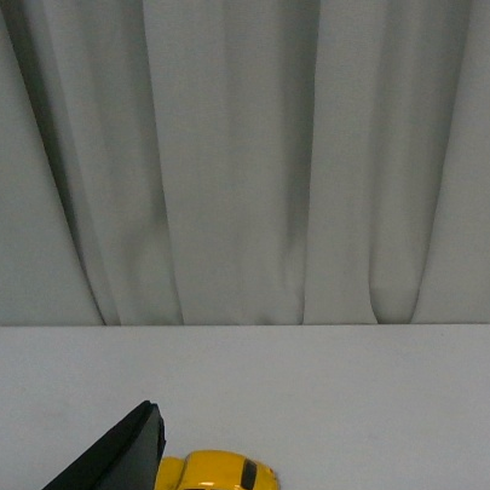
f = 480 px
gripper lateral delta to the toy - Left 6.8cm
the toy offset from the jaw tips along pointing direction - 15.6cm
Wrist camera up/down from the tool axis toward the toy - Down
